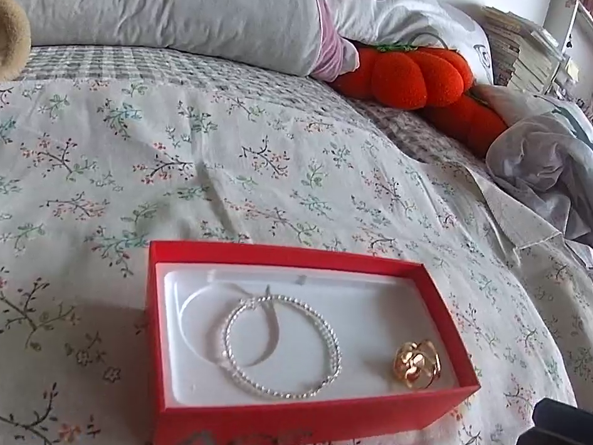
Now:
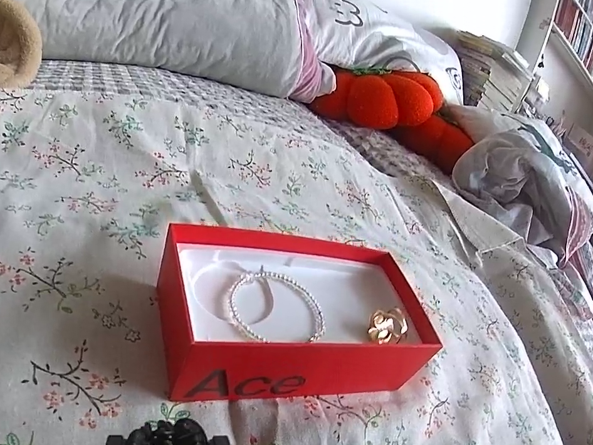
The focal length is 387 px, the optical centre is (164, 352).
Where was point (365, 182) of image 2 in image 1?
[393, 169]
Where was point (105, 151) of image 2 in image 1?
[99, 145]
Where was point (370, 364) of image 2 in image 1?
[393, 411]
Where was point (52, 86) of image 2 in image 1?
[43, 75]
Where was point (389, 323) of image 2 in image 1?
[419, 359]
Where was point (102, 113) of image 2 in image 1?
[96, 101]
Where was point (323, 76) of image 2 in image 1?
[345, 53]
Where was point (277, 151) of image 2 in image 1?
[295, 137]
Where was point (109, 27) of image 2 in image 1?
[109, 9]
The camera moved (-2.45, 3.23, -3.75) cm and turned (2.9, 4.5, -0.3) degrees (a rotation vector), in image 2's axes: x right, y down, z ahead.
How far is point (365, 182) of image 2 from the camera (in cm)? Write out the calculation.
In image 1: (393, 169)
Lens distortion: too large to triangulate
Estimated depth ≈ 45.4 cm
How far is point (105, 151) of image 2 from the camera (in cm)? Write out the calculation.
In image 1: (99, 145)
Lens distortion: too large to triangulate
Estimated depth ≈ 37.8 cm
